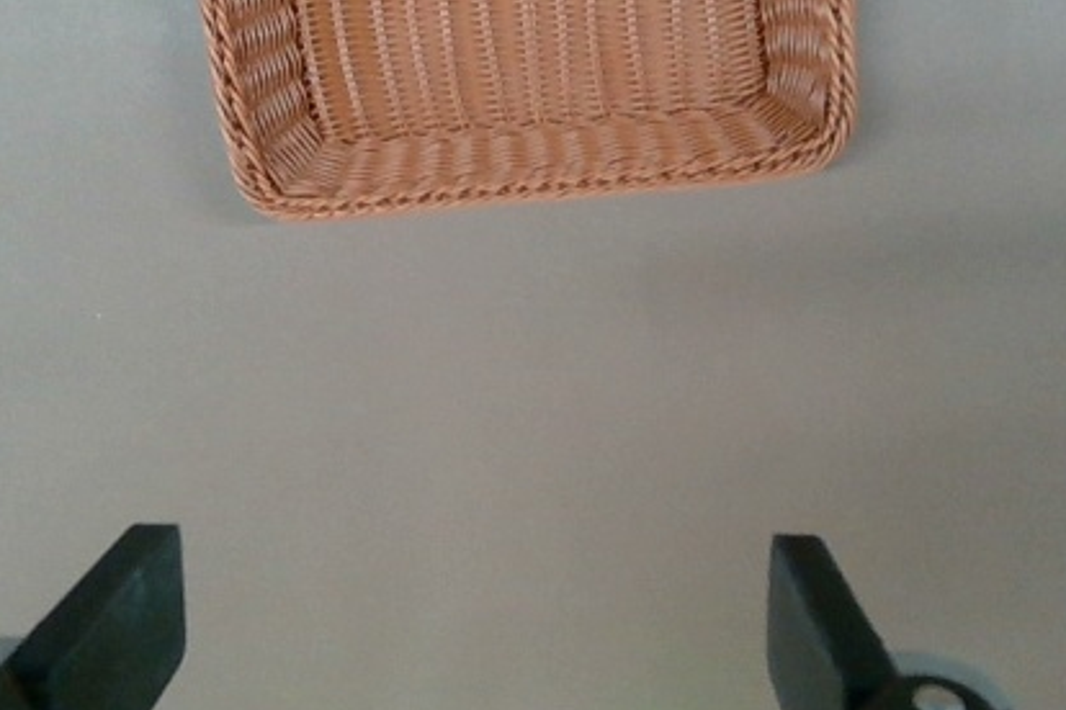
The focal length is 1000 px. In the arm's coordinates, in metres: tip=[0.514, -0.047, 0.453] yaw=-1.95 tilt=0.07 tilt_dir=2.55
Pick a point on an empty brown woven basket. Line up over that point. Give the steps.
Empty brown woven basket: at (518, 181)
Spot straight below the gripper: (535, 197)
Offset right in the picture: about -0.008 m
Offset up in the picture: about 0.017 m
Picture right, in the arm's axes = (cos(yaw), sin(yaw)) = (cos(-1.95), sin(-1.95)) = (-0.370, -0.929)
Picture up, in the arm's axes = (-sin(yaw), cos(yaw)) = (0.929, -0.370)
Move = offset right * picture right + offset up * picture up = -0.008 * (-0.370, -0.929) + 0.017 * (0.929, -0.370) = (0.019, 0.001) m
New position = tip + move = (0.514, -0.047) + (0.019, 0.001) = (0.533, -0.046) m
Distance to move = sqrt(0.019^2 + 0.001^2) = 0.019 m
Lined up before moving (within 0.02 m)? 0.019 < 0.02, so yes
